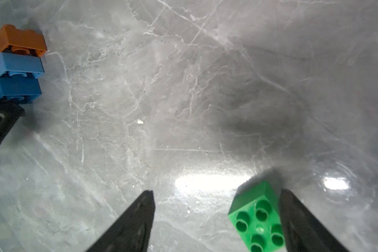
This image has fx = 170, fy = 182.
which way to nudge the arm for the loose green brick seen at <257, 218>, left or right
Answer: right
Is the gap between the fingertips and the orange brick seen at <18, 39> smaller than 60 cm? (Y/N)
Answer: Y
